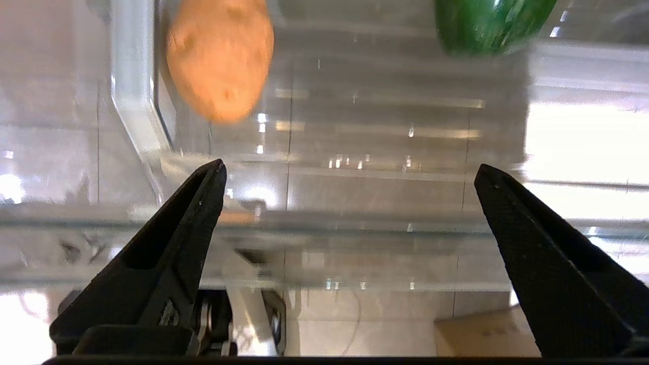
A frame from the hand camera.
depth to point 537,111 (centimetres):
33.6
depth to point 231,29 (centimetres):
19.8
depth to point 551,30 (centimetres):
32.6
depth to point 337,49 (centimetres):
30.7
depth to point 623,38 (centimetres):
33.1
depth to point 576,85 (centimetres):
33.7
